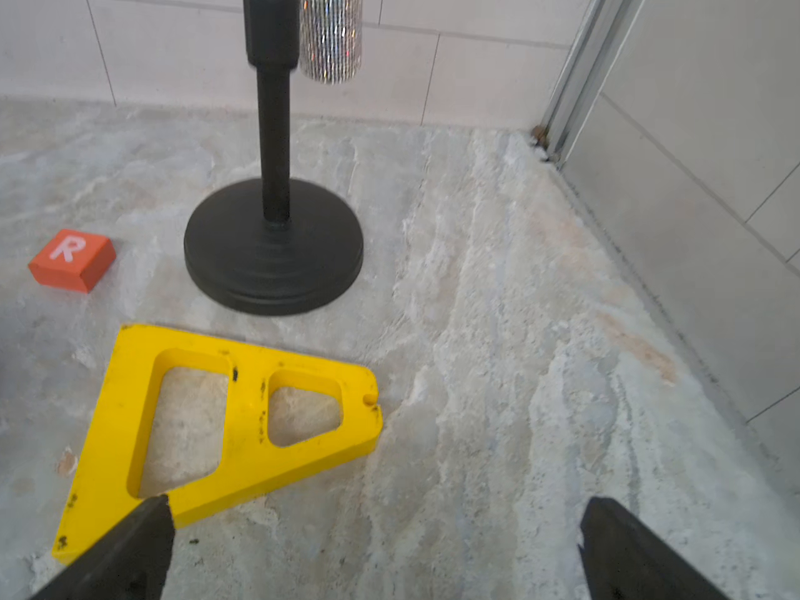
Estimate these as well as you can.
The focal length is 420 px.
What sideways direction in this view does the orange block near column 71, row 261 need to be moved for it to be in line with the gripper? Right
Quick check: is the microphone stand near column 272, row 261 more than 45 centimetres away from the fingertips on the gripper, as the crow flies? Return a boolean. False
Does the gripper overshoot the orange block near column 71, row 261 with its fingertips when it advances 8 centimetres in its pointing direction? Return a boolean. False
